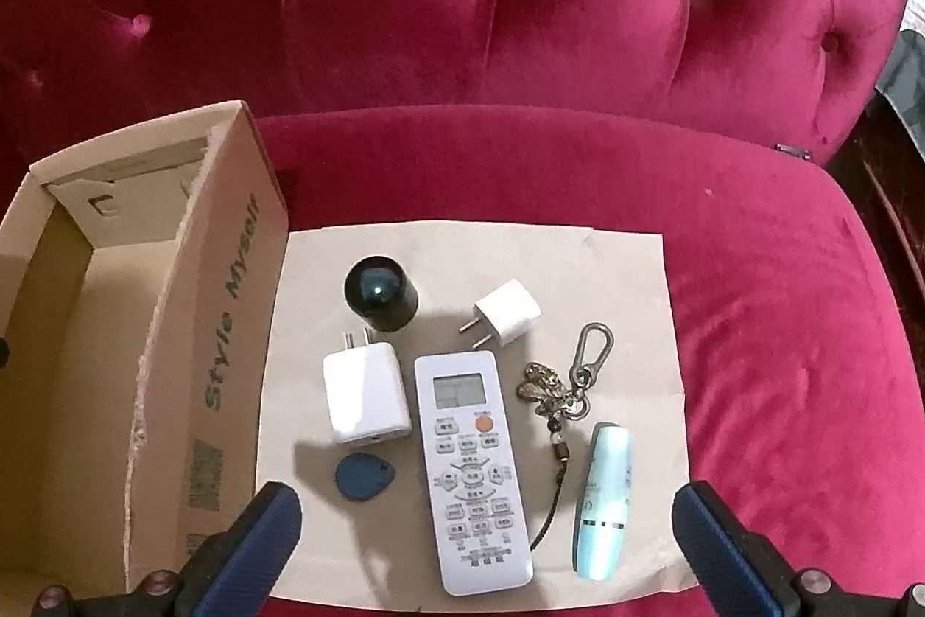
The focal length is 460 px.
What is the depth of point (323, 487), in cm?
24.1
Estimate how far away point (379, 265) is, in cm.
25.0
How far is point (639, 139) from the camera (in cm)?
37.1
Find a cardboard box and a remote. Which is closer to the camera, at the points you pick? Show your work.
Cardboard box: at (127, 280), depth ≈ 27.7 cm
Remote: at (479, 520), depth ≈ 22.2 cm
Compare the depths: 22.2 < 27.7
Closer: remote
